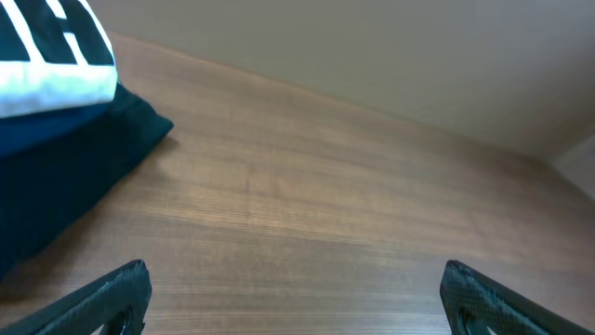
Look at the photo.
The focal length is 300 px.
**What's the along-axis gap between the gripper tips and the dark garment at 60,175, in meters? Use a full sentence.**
The gripper's remaining advance to be level with the dark garment at 60,175 is 0.127 m.

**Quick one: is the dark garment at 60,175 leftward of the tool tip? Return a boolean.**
True

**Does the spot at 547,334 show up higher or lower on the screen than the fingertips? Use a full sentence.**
The spot at 547,334 is lower in the picture.

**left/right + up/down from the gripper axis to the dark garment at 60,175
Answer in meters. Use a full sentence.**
It's 0.177 m to the left and 0.031 m down in the gripper's frame.

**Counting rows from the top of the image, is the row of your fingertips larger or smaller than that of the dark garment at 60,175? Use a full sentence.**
The row number is larger for the fingertips.

